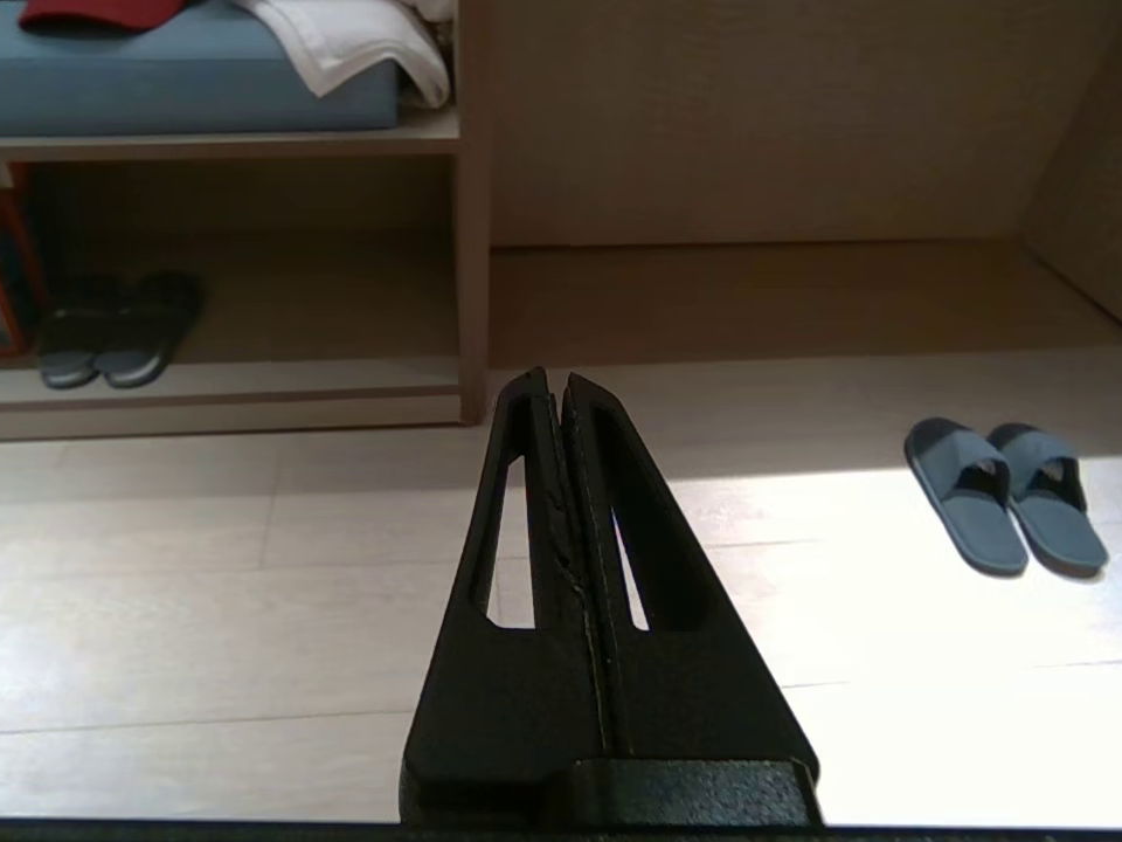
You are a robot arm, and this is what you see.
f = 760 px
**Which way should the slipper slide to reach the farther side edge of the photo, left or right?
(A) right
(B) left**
(B) left

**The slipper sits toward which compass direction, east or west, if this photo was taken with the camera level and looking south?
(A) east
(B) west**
(B) west

